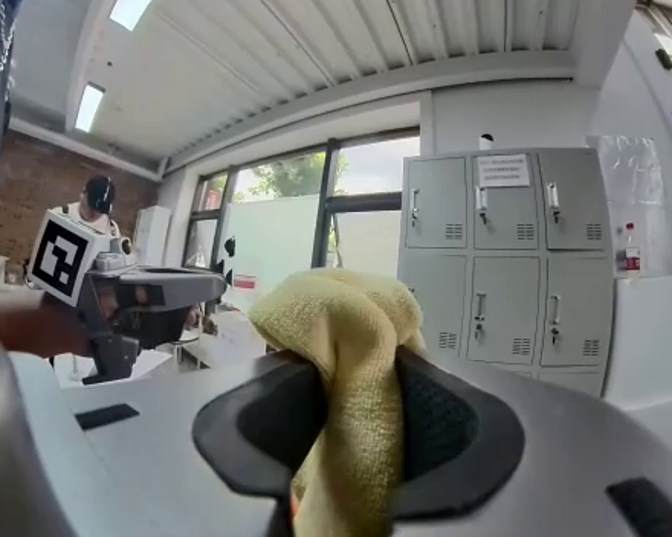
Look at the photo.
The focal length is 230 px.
Measured in 3D, the distance from the point at x=419, y=177 to the point at x=396, y=177 is 0.95 m.
Relative to the camera, the point at x=400, y=116 sits at a depth of 1.63 m.
The distance of the point at x=400, y=73 from the point at x=226, y=116 is about 2.12 m.
The camera sees the point at x=539, y=81 at a depth of 0.92 m.
Of the point at x=400, y=73 and the point at x=419, y=177, the more distant from the viewpoint is the point at x=400, y=73.
Weighing the point at x=220, y=73 against the point at x=226, y=116 for camera distance, the nearer is the point at x=220, y=73.
